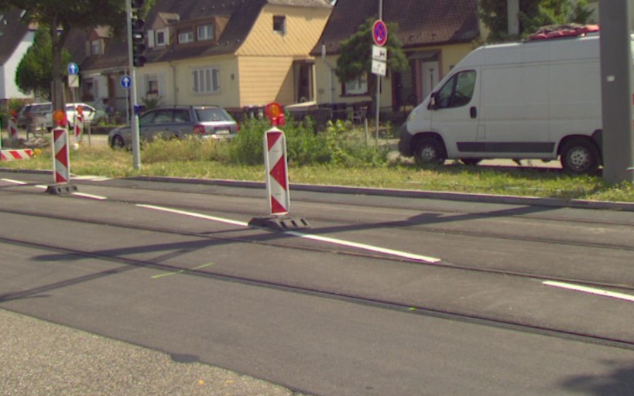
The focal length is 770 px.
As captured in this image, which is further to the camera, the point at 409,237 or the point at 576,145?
the point at 576,145

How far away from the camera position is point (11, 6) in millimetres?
26018

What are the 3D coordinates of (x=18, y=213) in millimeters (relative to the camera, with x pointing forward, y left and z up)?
(12505, 4902, -264)

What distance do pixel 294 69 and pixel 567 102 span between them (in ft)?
95.6

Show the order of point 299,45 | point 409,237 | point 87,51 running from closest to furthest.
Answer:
point 409,237 < point 299,45 < point 87,51

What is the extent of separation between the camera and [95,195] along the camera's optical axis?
14857mm

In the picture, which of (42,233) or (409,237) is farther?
(42,233)

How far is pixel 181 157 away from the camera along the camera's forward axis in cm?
1880

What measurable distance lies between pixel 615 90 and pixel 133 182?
31.6ft

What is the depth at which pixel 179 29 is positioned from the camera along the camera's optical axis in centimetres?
4540

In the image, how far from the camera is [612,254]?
7.86 m

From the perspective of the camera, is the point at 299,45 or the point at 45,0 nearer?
the point at 45,0

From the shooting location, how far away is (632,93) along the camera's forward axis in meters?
10.8

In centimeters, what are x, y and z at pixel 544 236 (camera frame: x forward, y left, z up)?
(892, -253, -40)

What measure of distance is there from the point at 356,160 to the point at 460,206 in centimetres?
513

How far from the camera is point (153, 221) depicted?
11075 mm

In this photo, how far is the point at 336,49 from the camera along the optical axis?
35.0 meters

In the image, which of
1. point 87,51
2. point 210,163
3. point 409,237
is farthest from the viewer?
point 87,51

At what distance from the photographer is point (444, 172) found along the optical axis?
14882 mm

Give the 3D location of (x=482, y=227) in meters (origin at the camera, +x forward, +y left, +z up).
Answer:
(9.79, -2.03, -0.33)

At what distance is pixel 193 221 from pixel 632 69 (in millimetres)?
6447

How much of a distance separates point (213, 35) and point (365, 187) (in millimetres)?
34595

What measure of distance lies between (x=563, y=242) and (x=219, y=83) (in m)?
33.3
